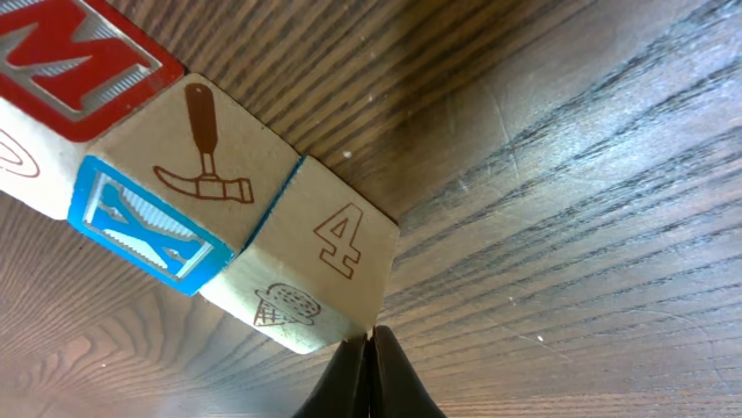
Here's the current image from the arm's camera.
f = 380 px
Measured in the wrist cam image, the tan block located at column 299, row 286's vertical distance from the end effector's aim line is 24 millimeters up.
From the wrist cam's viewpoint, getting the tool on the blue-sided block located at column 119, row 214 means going up.
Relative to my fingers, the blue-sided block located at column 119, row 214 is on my left.
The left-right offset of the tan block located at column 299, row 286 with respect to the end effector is 14 millimeters left.
